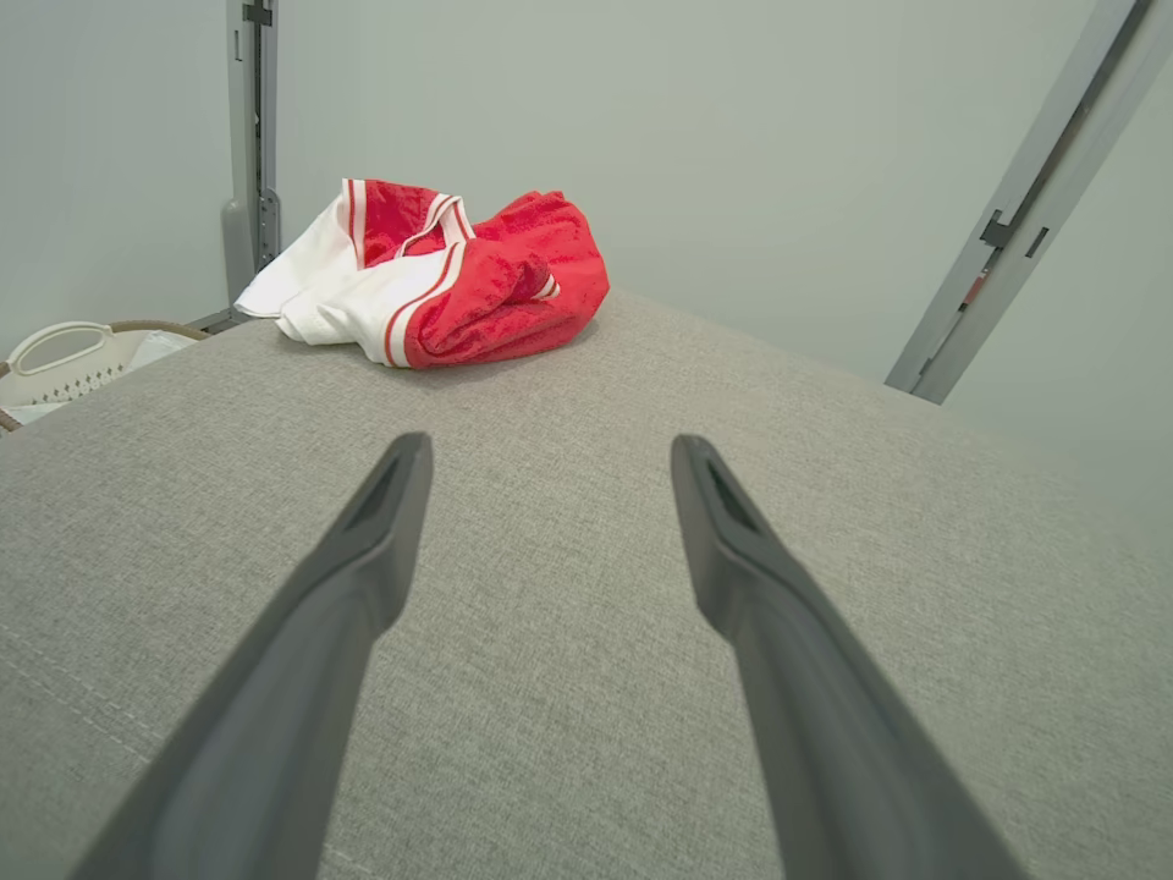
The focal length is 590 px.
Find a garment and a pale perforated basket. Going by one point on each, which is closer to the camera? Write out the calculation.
Garment: pixel (411, 282), depth ≈ 34.5 cm
Pale perforated basket: pixel (51, 383), depth ≈ 66.0 cm
Depths: 34.5 < 66.0
Closer to the camera: garment
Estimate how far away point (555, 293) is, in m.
0.36
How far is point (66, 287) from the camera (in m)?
0.67
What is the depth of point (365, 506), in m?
0.09
